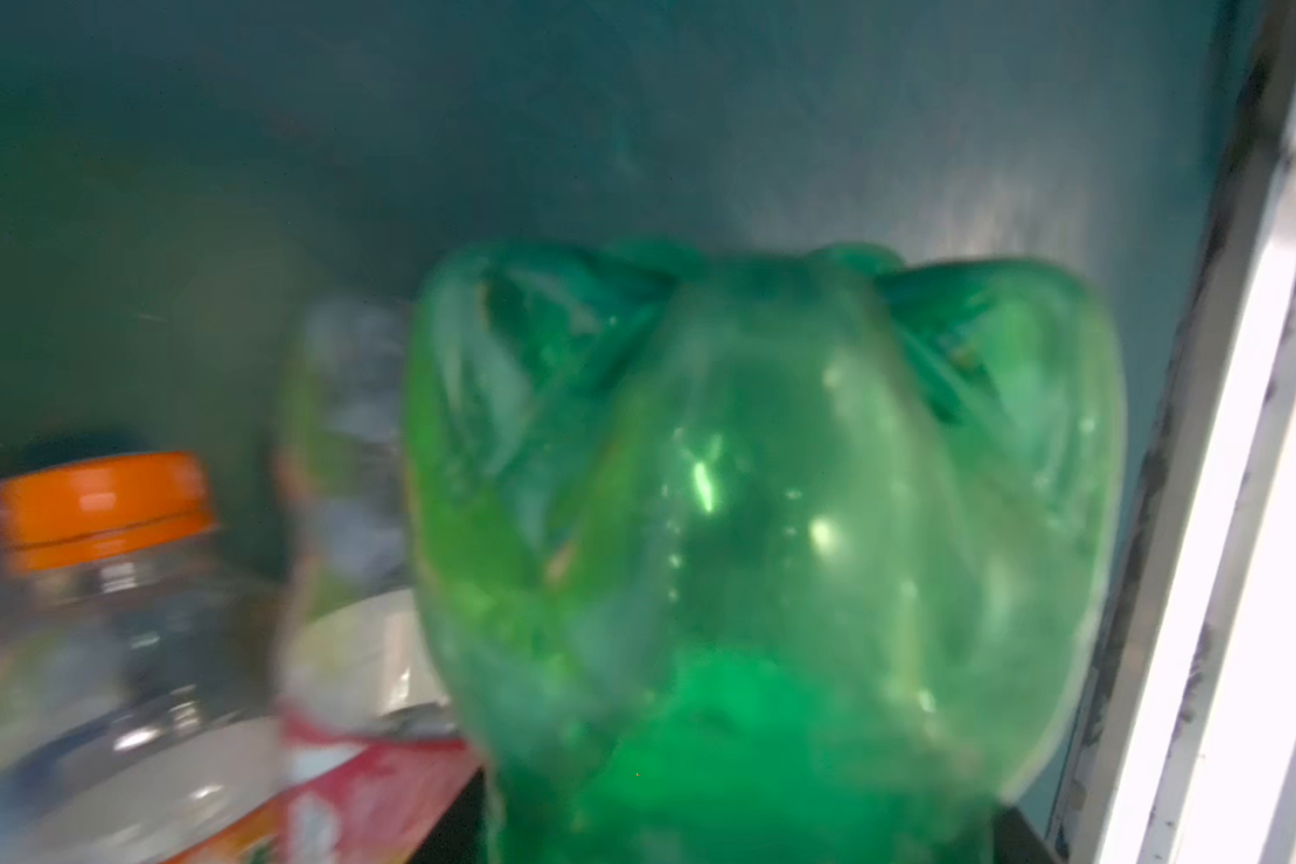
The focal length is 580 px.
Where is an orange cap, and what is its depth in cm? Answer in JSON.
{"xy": [89, 511], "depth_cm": 11.6}
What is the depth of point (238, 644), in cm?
12.5
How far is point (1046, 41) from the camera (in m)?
0.138
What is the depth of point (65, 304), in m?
0.156
